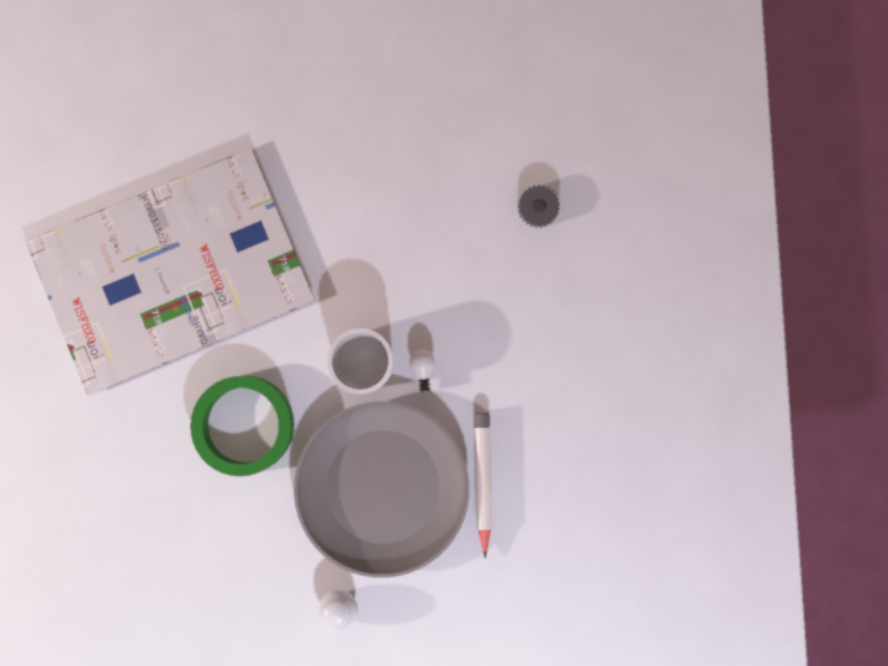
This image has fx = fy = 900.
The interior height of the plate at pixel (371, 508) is 0.7 in.
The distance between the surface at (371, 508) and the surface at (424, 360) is 6.4 in.
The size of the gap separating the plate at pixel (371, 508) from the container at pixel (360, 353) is 0.4 in.
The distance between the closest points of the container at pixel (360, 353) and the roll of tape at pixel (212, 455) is 2.2 in.
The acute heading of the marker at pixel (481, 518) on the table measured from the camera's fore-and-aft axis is 1 degree.
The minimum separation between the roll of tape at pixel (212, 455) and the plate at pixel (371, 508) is 0.7 in.
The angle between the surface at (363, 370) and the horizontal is 0 degrees.
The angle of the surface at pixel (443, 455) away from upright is 63 degrees.
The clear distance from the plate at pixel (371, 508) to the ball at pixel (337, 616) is 0.8 in.
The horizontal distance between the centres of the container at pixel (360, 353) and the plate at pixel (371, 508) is 5.1 in.
